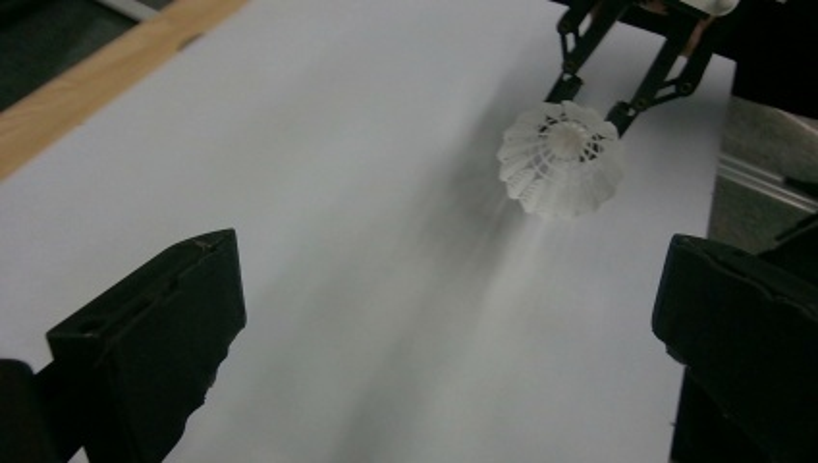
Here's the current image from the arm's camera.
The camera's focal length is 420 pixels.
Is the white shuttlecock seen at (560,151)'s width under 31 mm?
No.
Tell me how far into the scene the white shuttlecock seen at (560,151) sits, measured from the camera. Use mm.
264
